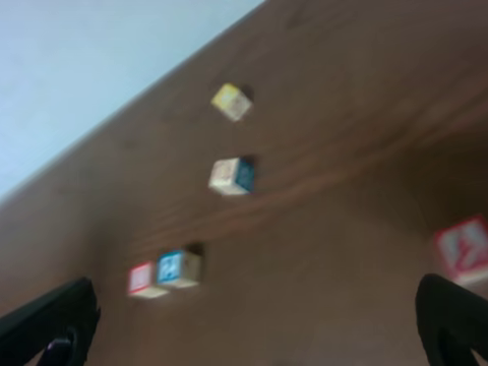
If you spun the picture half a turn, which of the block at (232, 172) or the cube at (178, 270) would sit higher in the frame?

the cube

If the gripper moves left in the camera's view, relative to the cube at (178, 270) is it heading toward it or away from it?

toward it

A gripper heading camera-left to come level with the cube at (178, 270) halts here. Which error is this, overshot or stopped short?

stopped short

